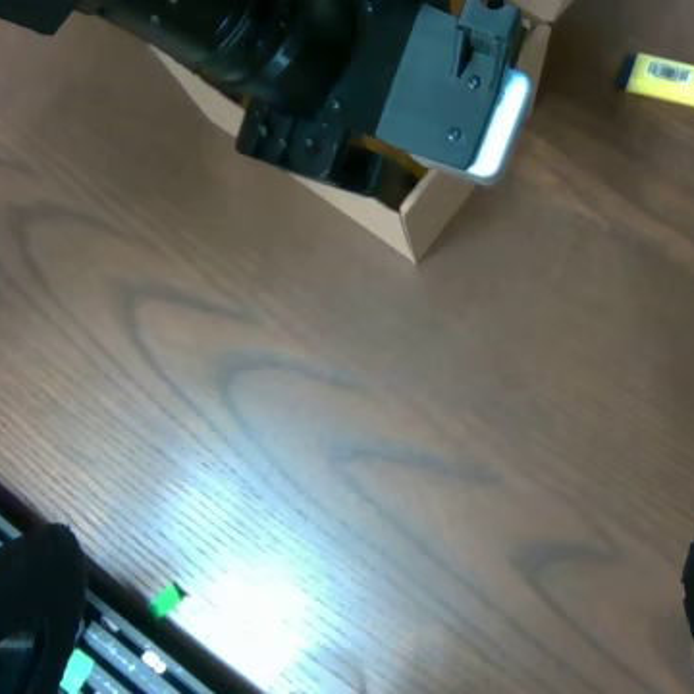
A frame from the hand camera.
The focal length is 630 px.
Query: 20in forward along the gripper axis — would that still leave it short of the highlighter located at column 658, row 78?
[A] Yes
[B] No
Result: [B] No
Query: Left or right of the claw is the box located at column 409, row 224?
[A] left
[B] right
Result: [B] right
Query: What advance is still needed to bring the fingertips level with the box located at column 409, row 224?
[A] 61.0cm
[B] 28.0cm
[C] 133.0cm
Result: [B] 28.0cm
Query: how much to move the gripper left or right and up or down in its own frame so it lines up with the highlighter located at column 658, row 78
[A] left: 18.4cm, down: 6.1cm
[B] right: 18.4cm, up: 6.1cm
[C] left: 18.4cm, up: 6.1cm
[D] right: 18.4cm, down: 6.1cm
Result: [B] right: 18.4cm, up: 6.1cm
